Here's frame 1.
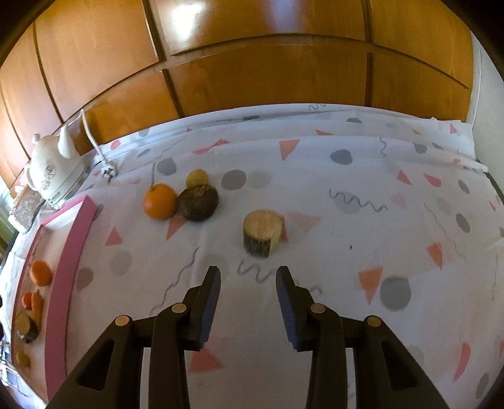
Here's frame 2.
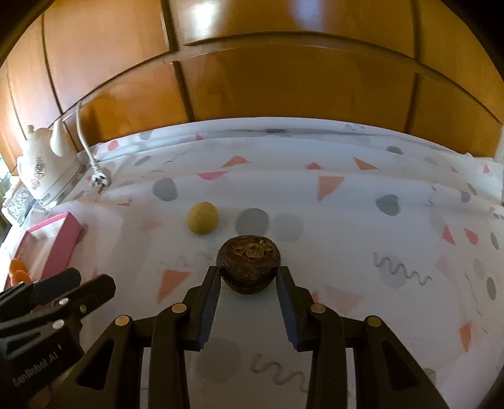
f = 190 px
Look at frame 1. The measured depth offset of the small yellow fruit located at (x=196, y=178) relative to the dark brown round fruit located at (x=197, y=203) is 3.0 cm.
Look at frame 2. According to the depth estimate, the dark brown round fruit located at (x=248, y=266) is 11.3 cm from the camera.
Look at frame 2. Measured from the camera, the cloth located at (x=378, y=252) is 13.4 cm away.
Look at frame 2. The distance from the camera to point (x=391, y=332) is 5.2 cm.
